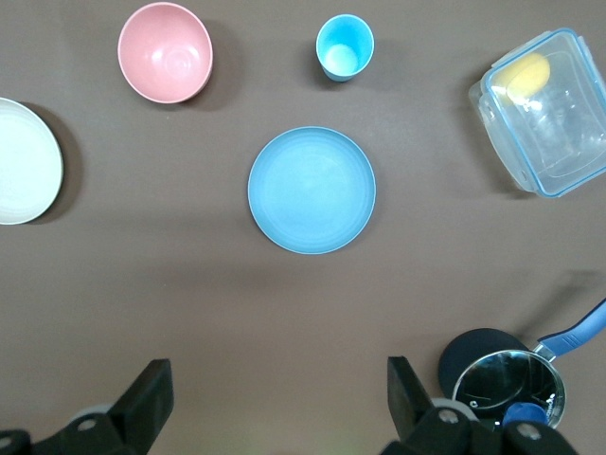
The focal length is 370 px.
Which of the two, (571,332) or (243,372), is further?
(243,372)

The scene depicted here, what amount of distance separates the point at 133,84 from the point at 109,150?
124 mm

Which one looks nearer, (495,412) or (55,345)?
(495,412)

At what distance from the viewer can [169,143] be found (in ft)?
1.92

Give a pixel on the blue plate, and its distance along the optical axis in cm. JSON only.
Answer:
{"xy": [311, 191], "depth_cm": 58.5}

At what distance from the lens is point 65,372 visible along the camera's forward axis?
2.146 ft

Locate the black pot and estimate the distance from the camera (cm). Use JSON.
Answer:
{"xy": [507, 383], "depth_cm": 54.8}

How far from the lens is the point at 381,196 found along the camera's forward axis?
0.59 meters

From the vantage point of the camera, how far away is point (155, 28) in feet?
1.74

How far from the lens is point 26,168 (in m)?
0.58

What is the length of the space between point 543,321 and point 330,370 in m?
0.37

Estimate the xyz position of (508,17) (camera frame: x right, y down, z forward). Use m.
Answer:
(0.300, -0.312, 0.536)

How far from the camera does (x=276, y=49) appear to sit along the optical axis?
55.5 centimetres

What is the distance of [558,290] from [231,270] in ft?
1.78

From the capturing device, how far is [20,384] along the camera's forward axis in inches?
25.96

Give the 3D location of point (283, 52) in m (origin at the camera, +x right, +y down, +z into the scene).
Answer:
(-0.033, -0.268, 0.555)

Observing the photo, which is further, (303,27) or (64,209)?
(64,209)

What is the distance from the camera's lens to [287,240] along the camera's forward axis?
23.33 inches

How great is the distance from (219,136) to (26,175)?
0.32 meters
